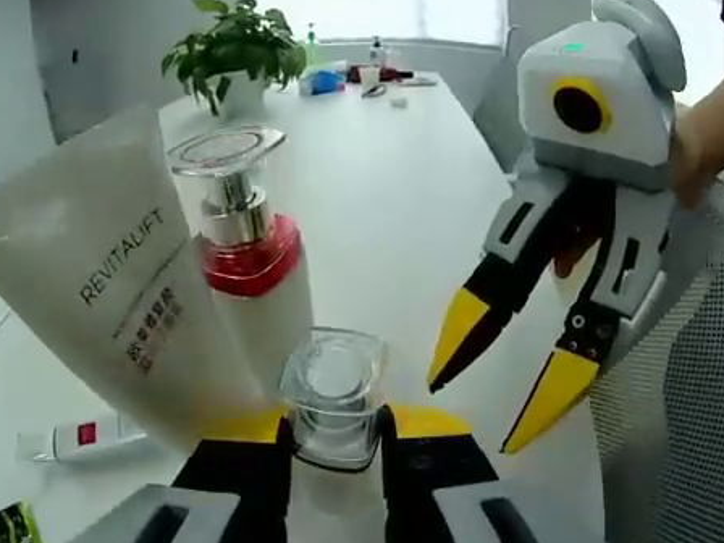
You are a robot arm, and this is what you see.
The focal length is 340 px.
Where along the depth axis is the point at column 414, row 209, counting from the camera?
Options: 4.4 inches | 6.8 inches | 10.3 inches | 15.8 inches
15.8 inches
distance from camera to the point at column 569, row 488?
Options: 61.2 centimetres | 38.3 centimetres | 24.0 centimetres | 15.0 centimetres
15.0 centimetres
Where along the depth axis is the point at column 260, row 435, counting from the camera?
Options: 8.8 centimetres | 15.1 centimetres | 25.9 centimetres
8.8 centimetres
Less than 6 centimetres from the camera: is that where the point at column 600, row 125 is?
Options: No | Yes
No
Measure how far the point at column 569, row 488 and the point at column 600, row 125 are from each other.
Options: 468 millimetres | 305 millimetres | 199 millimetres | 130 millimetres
199 millimetres
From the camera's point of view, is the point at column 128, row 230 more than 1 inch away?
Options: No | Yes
Yes
